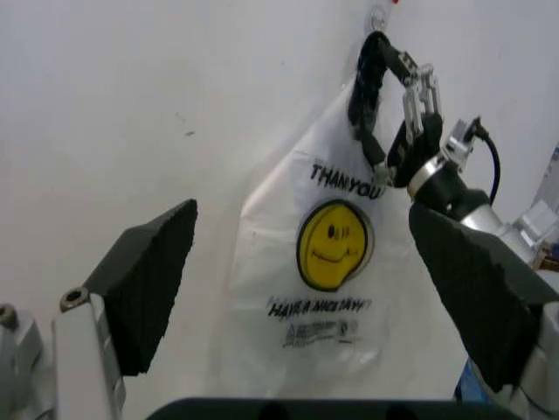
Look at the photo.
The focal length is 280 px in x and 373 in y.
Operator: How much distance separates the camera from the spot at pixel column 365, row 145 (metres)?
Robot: ~0.423 metres.
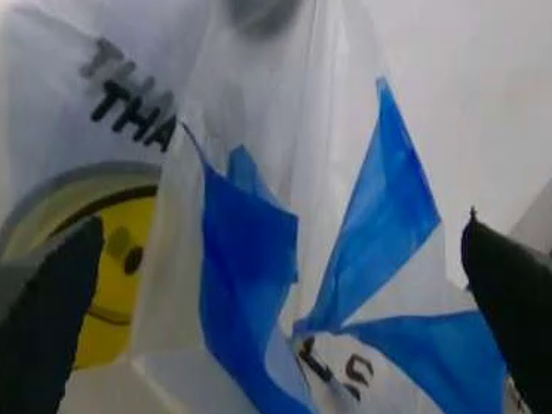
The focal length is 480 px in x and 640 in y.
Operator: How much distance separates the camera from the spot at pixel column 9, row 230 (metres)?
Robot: ~0.220 metres.
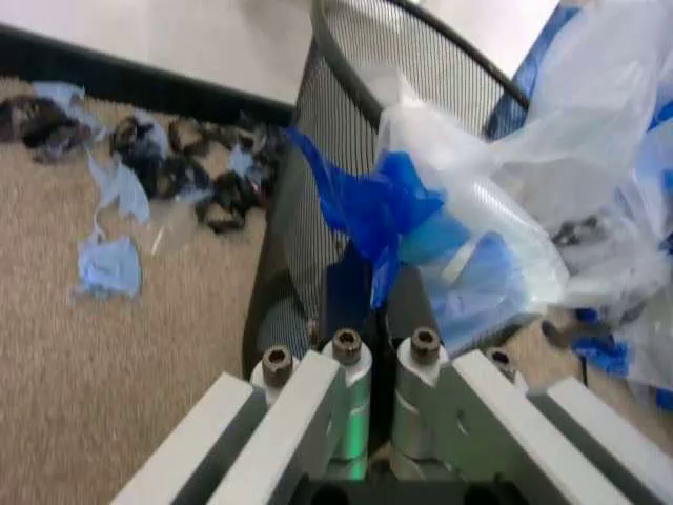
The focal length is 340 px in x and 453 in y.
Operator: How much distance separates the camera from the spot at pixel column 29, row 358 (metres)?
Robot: ~0.284 metres.
